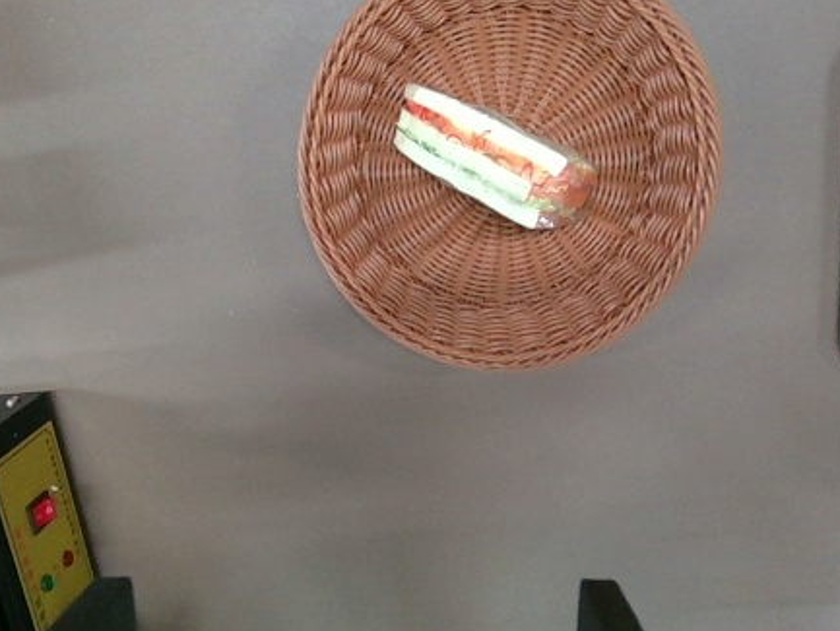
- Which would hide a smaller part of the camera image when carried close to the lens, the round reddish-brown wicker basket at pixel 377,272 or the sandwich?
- The sandwich.
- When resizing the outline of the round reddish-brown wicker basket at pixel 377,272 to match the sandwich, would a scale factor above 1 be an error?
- Yes.
